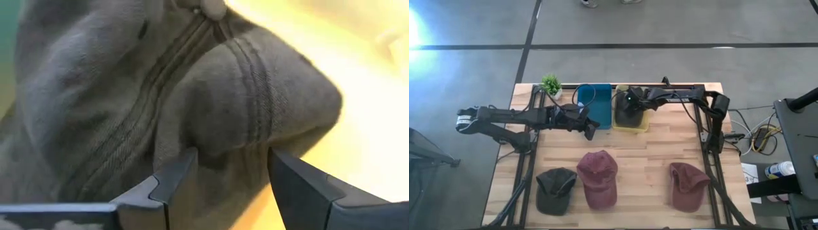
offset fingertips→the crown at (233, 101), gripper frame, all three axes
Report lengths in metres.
0.003 metres left, 0.029 metres up and 0.002 metres forward, gripper frame.
